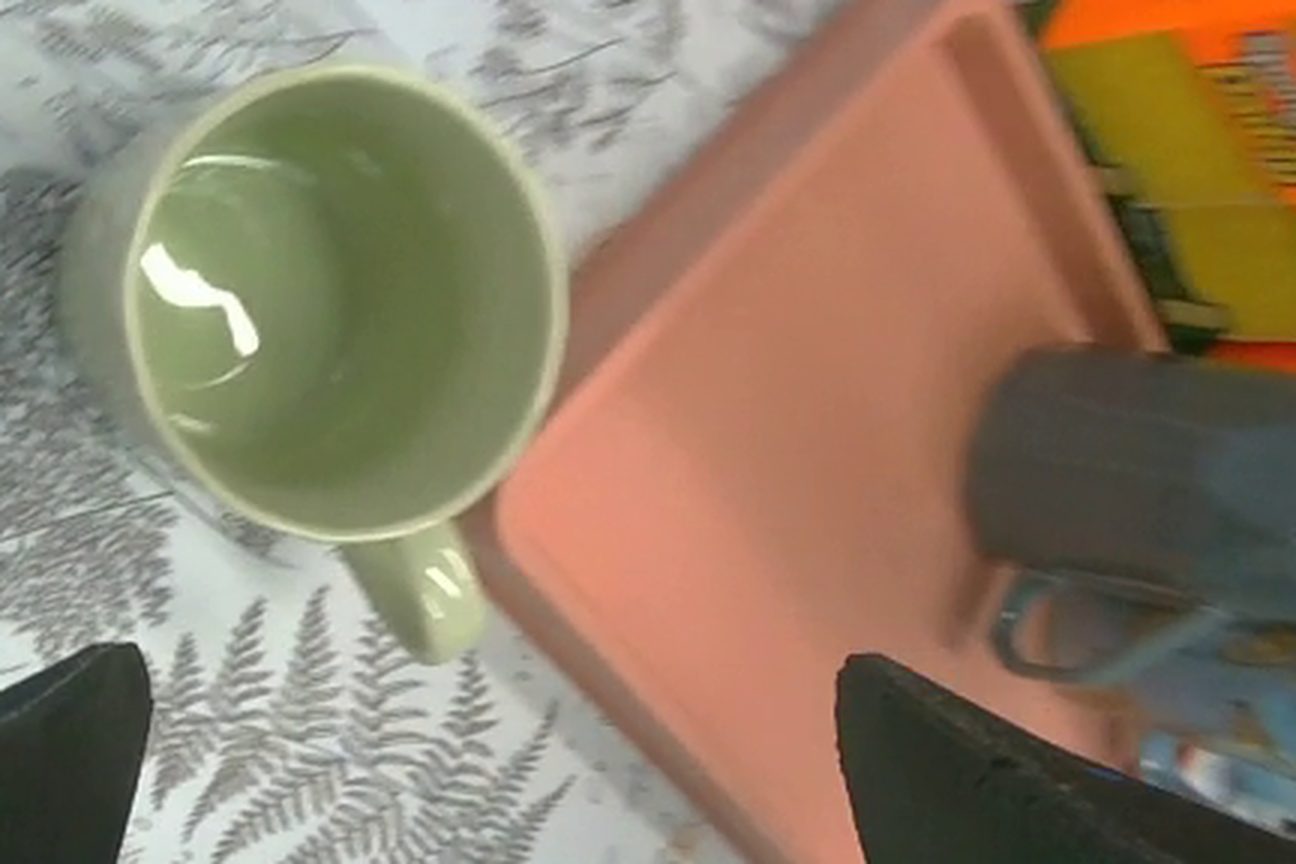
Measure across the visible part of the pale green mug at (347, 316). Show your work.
True size ≈ 8.6 cm
Edges: (215, 505), (484, 122)
Apparent size = √((484 - 215)² + (505 - 122)²) = 468 px
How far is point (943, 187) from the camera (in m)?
0.377
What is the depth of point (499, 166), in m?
0.225
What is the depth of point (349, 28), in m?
0.292
